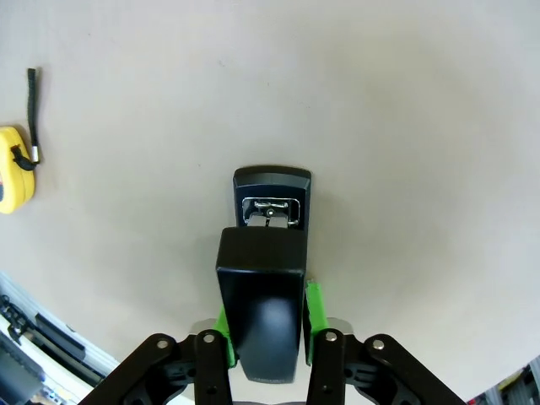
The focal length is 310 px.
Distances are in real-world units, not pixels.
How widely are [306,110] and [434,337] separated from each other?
0.161m

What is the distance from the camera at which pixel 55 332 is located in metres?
0.555

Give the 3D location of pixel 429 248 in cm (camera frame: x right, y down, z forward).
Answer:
(7.9, 1.9, 13.6)

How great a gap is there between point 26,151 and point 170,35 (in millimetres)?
124

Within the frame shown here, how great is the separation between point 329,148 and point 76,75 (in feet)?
0.426

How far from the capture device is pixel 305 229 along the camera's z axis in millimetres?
132

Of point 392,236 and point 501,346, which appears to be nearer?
point 392,236

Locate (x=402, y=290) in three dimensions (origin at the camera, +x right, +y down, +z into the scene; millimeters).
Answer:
(72, 44, 152)

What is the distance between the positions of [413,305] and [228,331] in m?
0.105

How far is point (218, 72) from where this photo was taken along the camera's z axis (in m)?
0.115

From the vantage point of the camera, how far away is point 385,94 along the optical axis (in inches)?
4.23

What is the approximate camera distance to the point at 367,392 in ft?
0.343

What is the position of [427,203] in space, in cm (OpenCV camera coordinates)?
(7.1, -0.2, 12.6)

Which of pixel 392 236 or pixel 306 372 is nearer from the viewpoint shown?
pixel 392 236

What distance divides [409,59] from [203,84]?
0.272 feet

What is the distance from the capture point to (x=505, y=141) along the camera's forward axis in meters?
0.104

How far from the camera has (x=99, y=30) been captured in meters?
0.110

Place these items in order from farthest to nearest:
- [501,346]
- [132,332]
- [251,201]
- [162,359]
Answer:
[132,332], [501,346], [251,201], [162,359]

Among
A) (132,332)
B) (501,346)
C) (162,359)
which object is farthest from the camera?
(132,332)

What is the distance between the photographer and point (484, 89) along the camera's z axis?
9.6 centimetres

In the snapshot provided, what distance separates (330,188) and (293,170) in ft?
0.060

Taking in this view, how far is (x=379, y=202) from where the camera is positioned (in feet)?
0.426
